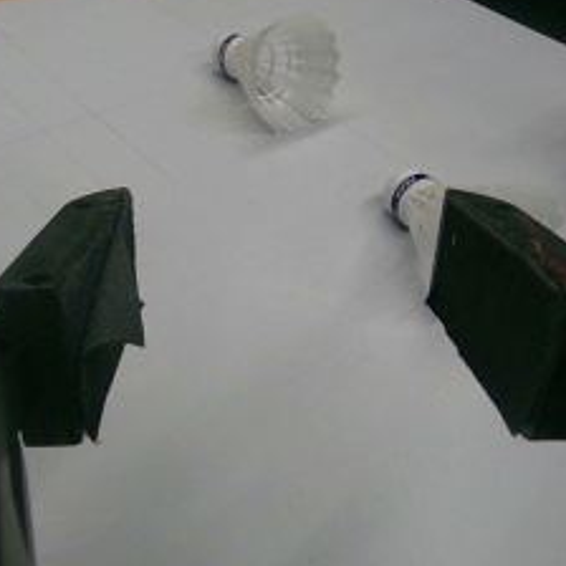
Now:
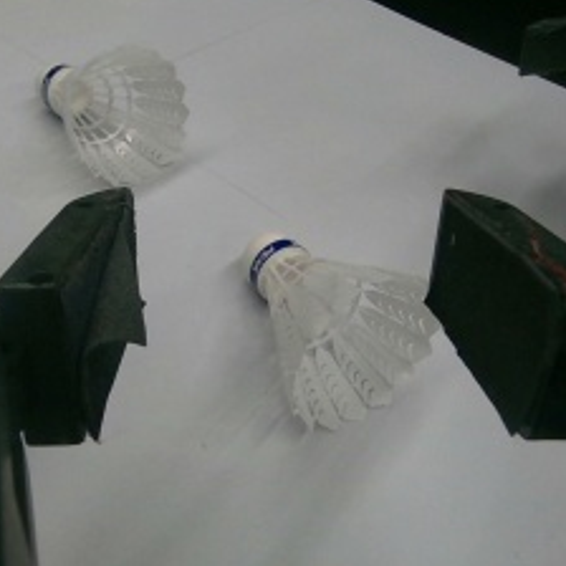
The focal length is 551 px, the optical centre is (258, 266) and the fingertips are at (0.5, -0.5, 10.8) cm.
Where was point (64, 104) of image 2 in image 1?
[238, 65]
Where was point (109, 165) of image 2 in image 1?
[271, 116]
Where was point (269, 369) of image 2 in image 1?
[405, 274]
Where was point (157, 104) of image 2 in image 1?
[313, 70]
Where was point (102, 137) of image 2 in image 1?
[263, 95]
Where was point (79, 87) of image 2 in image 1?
[251, 52]
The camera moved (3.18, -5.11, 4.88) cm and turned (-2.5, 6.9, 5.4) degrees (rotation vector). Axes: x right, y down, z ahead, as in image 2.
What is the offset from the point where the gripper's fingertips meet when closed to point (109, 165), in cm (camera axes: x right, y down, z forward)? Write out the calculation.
In image 1: (271, 116)
Lens distortion: small
Corrected for the turn = (271, 116) rotated by (2.5, -6.9, -5.4) degrees = (189, 91)
Shift in x = 189 - 109 = 80 px
Pixels from centre = 189 - 258 = -69 px
Depth = (focal length * move right - pixels from centre * move ahead) / shift = (551 * 3.18 - (-69) * 4.88) / 80 = (1752.18 - (-336.72)) / 80 = 2088.9 / 80 = 26.1 cm
Right of the camera = (x - centre x) * depth / focal length = (109 - 258) * 26.1 / 551 = -7.1 cm
Down from the camera = (y - centre y) * depth / focal length = (165 - 266) * 26.1 / 551 = -4.8 cm
From the fingertips = (right, down, depth) - fingertips = (-7.1, -4.8, 26.1) - (0.5, -0.5, 10.8) = (-7.6, -4.3, 15.3) cm
Between the fingers? no
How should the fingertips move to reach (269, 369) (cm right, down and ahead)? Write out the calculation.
In image 1: (405, 274)
Lens distortion: small
Corrected for the turn = (405, 274) rotated by (2.5, -6.9, -5.4) degrees = (335, 240)
Shift in y = 240 - 369 = -129 px
Pixels from centre = 240 - 266 = -26 px
Depth = (focal length * move down - pixels from centre * move ahead) / shift = (551 * (-5.11) - (-26) * 4.88) / (-129) = (-2815.61 - (-126.88)) / (-129) = -2688.73 / (-129) = 20.8 cm
Right of the camera = (x - centre x) * depth / focal length = (269 - 258) * 20.8 / 551 = 0.4 cm
Down from the camera = (y - centre y) * depth / focal length = (369 - 266) * 20.8 / 551 = 3.9 cm
From the fingertips = (right, down, depth) - fingertips = (0.4, 3.9, 20.8) - (0.5, -0.5, 10.8) = (-0.1, 4.4, 10.0) cm
Between the fingers? no
